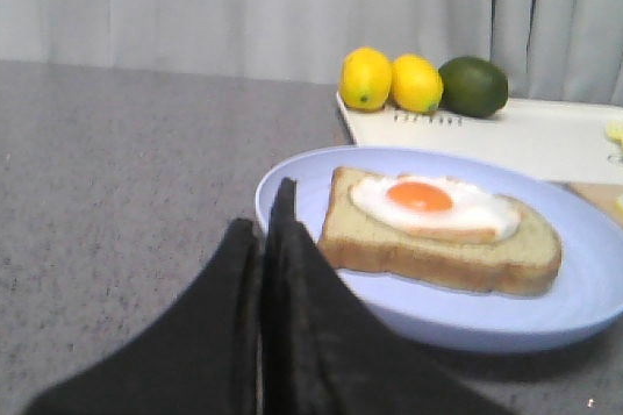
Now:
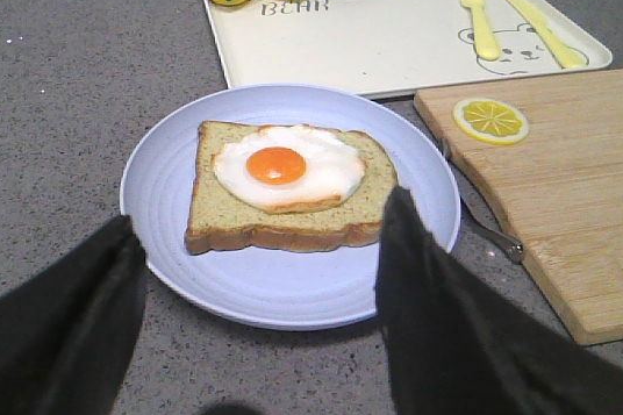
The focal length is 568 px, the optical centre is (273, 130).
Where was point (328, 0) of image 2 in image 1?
[462, 118]
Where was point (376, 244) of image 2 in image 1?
[535, 299]
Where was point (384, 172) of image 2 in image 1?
[541, 229]
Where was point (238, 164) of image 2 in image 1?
[377, 192]
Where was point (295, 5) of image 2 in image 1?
[428, 118]
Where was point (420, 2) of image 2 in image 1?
[560, 131]
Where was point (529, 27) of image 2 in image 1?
out of view
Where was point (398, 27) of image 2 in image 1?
[538, 144]
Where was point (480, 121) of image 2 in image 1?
out of view
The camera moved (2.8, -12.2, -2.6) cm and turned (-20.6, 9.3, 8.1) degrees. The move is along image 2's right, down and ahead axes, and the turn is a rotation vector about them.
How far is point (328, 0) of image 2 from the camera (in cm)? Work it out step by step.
Match in image 1: (462, 118)
Lens distortion: small
Without the rotation = (462, 118) rotated by (20.6, -9.3, -8.1) degrees = (356, -114)
Shift in y = -114 − 0 = -114 px
Pixels from centre = -114 − 130 = -244 px
Depth = (focal length × move down − pixels from centre × move ahead) / shift = (568 × (-12.2) − (-244) × (-2.6)) / (-114) = (-6929.6 − 634.4) / (-114) = -7564 / (-114) = 66.4 cm
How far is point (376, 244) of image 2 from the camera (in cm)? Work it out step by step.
Match in image 1: (535, 299)
Lens distortion: small
Without the rotation = (535, 299) rotated by (20.6, -9.3, -8.1) degrees = (429, 58)
Shift in y = 58 − 244 = -186 px
Pixels from centre = 58 − 130 = -72 px
Depth = (focal length × move down − pixels from centre × move ahead) / shift = (568 × (-12.2) − (-72) × (-2.6)) / (-186) = (-6929.6 − 187.2) / (-186) = -7116.8 / (-186) = 38.3 cm
